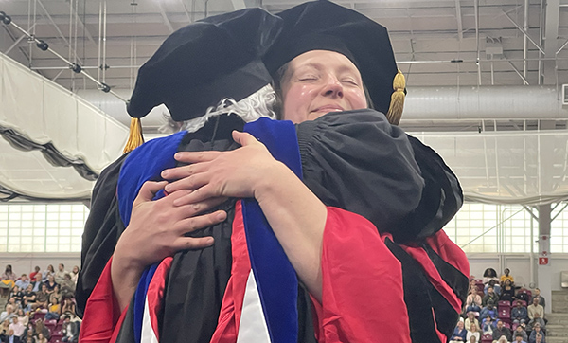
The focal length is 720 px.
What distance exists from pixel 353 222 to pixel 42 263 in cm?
2101

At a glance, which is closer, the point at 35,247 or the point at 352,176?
the point at 352,176

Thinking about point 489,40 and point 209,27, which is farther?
point 489,40

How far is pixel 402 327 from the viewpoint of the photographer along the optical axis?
1117mm

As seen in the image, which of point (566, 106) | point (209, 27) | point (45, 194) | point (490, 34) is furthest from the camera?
point (490, 34)

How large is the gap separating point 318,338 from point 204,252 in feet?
0.78

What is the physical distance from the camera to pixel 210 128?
1365mm

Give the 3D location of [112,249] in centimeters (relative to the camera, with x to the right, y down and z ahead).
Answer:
(-34, 15, 142)

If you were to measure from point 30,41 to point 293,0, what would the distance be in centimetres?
450

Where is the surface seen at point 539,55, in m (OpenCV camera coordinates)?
(4.87, -2.22, 13.67)

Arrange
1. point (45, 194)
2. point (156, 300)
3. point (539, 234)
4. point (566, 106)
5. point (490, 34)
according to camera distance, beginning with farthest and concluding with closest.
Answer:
point (539, 234) > point (490, 34) > point (566, 106) > point (45, 194) > point (156, 300)

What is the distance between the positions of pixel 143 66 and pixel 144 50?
1268 cm

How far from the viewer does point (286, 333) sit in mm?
1127

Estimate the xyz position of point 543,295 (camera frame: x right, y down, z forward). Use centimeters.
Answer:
(661, 314, 1820)

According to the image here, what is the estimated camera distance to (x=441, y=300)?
4.14 feet

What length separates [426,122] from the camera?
58.4ft

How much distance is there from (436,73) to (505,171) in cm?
618

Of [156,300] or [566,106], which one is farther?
[566,106]

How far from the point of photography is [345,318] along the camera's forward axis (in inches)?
43.4

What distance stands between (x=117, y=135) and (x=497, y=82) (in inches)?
381

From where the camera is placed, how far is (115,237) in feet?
4.65

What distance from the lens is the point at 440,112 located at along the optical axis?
36.2 ft

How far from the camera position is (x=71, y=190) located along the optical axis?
8.17 metres
